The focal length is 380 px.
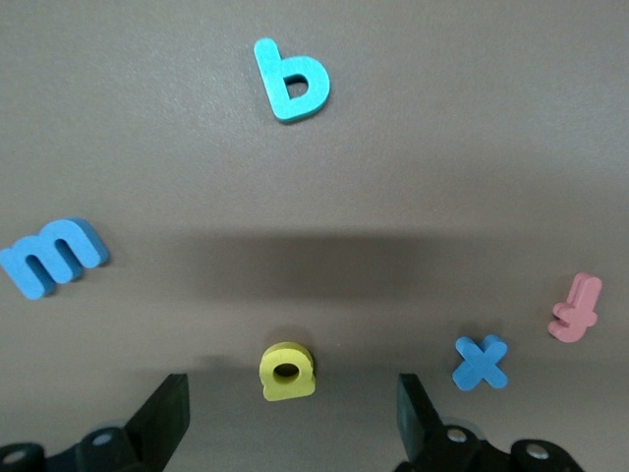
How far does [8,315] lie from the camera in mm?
166

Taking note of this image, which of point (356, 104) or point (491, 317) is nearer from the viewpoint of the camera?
point (356, 104)

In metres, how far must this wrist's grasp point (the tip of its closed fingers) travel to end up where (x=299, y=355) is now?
0.013

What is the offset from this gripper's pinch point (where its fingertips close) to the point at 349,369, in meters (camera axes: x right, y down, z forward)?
(0.025, -0.001, 0.016)

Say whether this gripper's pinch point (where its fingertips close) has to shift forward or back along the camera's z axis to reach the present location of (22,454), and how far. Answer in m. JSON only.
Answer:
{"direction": "back", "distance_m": 0.067}

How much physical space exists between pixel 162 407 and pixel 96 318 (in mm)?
67

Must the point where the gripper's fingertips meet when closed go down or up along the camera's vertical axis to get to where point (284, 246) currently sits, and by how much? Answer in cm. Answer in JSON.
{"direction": "up", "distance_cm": 6.0}

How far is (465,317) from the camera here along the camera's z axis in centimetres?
18.0

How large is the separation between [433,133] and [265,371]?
0.129 meters

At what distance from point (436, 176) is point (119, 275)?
146 millimetres

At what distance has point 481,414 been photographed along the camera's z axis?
18.9 centimetres

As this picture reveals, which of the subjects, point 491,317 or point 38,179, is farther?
point 491,317

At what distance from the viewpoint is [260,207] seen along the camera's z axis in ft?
0.542

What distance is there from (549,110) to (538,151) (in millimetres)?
18

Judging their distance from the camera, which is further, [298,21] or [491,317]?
[491,317]

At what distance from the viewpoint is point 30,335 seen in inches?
6.63

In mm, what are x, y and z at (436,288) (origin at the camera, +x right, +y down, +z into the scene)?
(55, 22, 177)

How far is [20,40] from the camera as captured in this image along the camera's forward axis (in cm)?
14.9

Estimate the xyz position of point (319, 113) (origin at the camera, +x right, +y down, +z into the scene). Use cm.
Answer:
(0.1, -5.3, 16.0)

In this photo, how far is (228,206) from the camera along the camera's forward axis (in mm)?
164

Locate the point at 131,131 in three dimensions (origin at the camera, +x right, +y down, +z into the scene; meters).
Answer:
(-0.077, -0.045, 0.157)

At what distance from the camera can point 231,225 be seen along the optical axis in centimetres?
16.6

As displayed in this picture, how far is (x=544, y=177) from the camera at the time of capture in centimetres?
17.0

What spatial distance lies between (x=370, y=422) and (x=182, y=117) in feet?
0.540

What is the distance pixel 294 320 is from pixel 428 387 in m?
0.075
